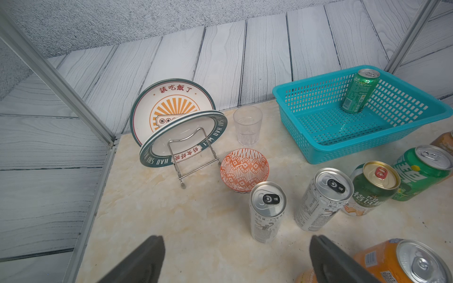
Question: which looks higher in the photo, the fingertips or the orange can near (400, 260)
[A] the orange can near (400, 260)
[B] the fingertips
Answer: B

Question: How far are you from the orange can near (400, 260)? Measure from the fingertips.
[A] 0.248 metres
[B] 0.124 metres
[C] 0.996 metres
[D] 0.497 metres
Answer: A

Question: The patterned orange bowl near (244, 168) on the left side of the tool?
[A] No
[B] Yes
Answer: A

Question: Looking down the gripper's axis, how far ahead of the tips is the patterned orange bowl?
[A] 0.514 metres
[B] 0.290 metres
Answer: B

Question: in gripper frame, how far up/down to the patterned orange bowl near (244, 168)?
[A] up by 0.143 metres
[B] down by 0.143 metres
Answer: B

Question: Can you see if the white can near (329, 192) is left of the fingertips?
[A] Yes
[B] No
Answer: B

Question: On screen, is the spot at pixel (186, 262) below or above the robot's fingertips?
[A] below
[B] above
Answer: A

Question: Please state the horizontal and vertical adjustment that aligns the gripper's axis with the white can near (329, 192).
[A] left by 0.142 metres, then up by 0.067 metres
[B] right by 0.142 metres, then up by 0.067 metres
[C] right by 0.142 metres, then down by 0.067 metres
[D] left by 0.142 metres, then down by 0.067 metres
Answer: C

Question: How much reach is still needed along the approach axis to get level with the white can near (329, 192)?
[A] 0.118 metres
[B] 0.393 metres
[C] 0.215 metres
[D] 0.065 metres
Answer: A

